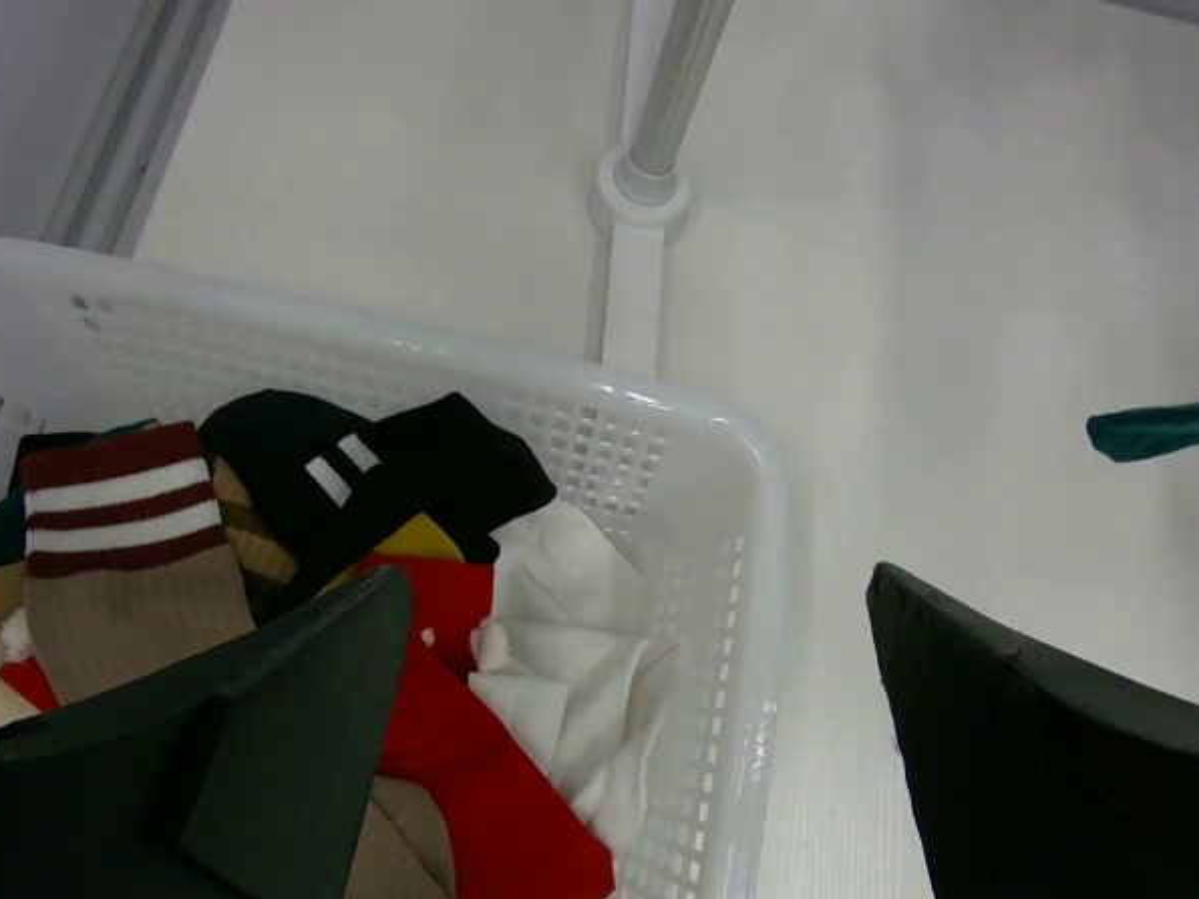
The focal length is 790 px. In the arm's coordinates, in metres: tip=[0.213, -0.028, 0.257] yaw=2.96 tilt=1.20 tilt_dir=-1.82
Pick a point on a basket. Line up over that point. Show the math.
Basket: pixel (85, 340)
Where the gripper would land: (561, 678)
Error right in the picture ≈ -0.204 m
Error up in the picture ≈ 0.129 m
Picture right, in the arm's axes = (cos(yaw), sin(yaw)) = (cos(2.96), sin(2.96)) = (-0.984, 0.181)
Picture up, in the arm's axes = (-sin(yaw), cos(yaw)) = (-0.181, -0.984)
Move = error right * picture right + error up * picture up = -0.204 * (-0.984, 0.181) + 0.129 * (-0.181, -0.984) = (0.177, -0.164) m
New position = tip + move = (0.213, -0.028) + (0.177, -0.164) = (0.390, -0.192) m
Length of the move = sqrt(0.177^2 + (-0.164)^2) = 0.241 m
Lined up before the move (within 0.02 m)? 0.241 >= 0.02, so no
